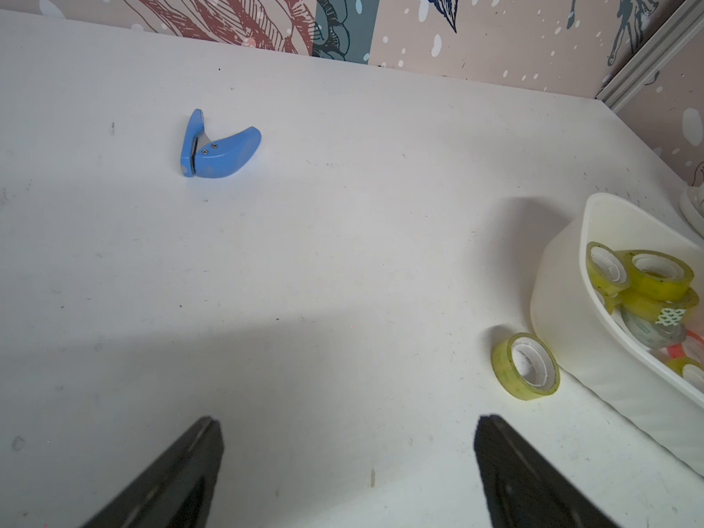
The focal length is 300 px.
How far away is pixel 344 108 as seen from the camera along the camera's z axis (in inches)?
13.66

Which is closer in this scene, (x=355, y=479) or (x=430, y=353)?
(x=355, y=479)

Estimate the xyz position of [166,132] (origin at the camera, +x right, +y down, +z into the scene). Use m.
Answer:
(-0.158, -0.105, 0.253)

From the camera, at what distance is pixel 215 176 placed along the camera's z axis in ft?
0.79

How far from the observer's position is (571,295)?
8.43 inches

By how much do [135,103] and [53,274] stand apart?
16.4cm

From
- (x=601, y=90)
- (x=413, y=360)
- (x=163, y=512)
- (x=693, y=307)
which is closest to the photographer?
(x=163, y=512)

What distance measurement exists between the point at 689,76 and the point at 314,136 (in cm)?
73.8

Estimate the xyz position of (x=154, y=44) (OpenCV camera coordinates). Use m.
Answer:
(-0.207, -0.216, 0.309)

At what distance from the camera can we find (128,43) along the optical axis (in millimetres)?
299

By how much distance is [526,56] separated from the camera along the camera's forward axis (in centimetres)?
54.1

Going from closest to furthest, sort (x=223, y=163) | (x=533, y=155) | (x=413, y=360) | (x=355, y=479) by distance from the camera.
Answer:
(x=355, y=479) < (x=413, y=360) < (x=223, y=163) < (x=533, y=155)

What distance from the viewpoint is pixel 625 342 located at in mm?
186

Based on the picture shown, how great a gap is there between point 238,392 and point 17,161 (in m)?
0.21

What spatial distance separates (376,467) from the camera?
17.3cm

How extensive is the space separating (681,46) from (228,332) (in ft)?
2.91

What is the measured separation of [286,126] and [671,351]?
422mm

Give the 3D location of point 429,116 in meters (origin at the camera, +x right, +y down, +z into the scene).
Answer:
(0.101, -0.181, 0.391)

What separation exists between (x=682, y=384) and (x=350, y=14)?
19.19 inches

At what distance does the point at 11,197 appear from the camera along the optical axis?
7.51 inches

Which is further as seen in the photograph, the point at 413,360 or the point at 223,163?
the point at 223,163

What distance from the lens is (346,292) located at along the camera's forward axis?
0.22 m

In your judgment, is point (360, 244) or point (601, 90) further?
point (601, 90)
